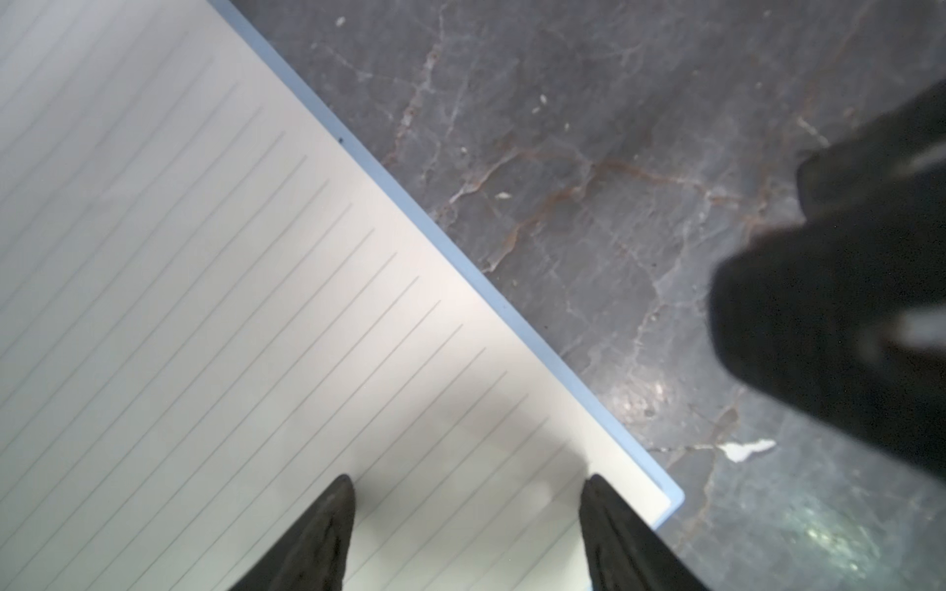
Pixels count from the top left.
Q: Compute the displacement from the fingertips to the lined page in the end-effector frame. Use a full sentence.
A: Your fingertips get to the lined page if you move the hand 65 mm left, 33 mm up and 19 mm forward.
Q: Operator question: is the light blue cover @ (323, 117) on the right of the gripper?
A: Nope.
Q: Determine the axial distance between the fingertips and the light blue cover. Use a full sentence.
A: The approach-axis offset between the TCP and the light blue cover is 45 mm.
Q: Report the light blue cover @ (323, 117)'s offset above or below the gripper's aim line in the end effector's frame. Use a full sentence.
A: The gripper's vertical error to the light blue cover @ (323, 117), expressed in its own frame, is 88 mm up.
